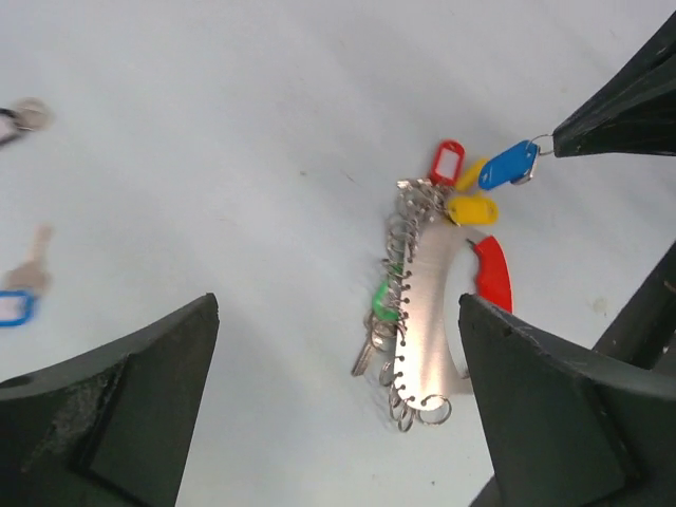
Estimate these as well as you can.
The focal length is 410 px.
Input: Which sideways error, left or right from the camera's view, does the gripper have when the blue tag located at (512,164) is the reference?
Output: left
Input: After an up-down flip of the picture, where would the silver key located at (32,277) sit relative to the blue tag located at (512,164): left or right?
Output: left
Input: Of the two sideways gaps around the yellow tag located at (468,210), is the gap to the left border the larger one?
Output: yes
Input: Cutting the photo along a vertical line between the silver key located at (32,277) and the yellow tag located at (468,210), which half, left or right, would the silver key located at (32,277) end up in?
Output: left
